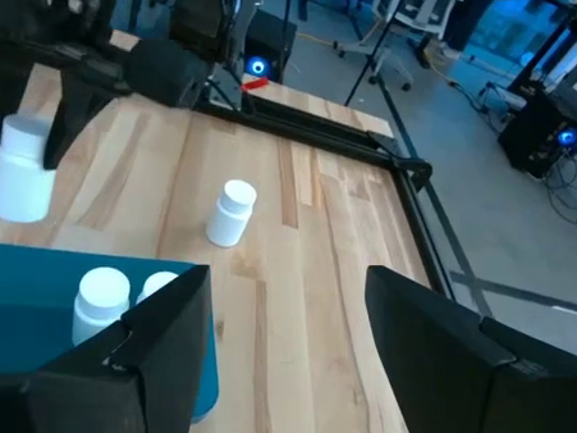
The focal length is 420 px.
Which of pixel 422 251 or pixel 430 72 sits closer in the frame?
pixel 422 251

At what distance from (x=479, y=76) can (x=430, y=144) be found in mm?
2072

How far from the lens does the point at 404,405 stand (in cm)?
9.0

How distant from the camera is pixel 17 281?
12.59 inches

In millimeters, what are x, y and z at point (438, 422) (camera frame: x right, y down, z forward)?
(27, 38, 78)

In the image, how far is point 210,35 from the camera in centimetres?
54.3

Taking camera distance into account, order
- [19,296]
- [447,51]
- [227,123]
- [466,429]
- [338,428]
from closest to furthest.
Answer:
[466,429] → [19,296] → [338,428] → [227,123] → [447,51]

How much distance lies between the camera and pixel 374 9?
3.291 meters

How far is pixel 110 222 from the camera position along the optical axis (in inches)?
17.03

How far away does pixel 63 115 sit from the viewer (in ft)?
0.851

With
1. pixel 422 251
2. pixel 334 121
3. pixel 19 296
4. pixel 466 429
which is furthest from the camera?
pixel 334 121

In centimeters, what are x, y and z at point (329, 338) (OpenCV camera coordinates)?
(4.2, 12.7, 43.7)

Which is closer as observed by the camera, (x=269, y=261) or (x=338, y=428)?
(x=338, y=428)

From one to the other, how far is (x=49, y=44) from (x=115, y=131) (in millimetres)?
310

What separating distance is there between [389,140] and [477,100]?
3.804 m

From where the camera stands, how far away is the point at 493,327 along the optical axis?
2.99 inches

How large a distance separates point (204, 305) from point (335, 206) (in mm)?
526

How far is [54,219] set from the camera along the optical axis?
0.406 metres

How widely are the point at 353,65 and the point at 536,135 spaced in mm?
1519

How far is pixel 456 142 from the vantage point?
3.248 m

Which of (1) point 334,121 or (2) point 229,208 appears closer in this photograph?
(2) point 229,208

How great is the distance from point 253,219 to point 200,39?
25.3 centimetres

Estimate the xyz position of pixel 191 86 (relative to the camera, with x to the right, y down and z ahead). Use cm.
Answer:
(-6.2, -8.2, 26.0)
